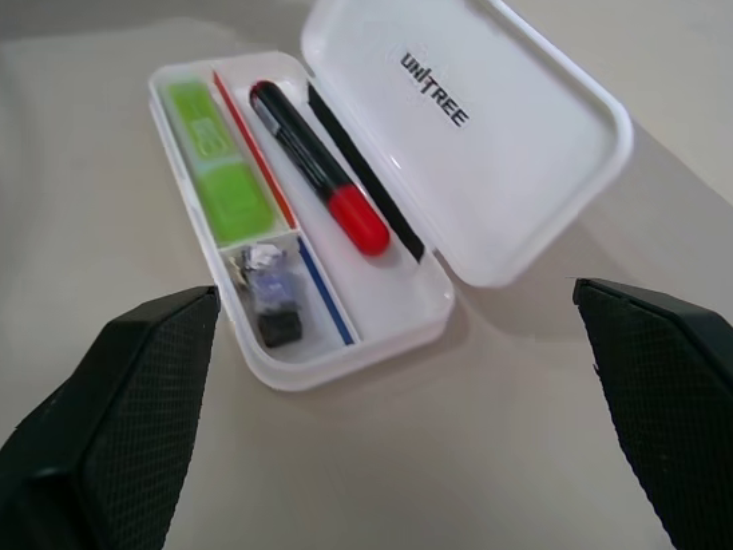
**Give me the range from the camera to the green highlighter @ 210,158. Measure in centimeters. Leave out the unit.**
26

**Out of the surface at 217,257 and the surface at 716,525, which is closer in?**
surface at 716,525

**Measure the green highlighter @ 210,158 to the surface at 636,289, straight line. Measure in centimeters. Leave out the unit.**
22

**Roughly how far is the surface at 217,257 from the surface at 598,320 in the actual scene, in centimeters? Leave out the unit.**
17

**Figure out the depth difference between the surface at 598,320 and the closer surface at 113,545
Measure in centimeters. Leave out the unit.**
4

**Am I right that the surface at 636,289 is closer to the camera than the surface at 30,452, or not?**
no

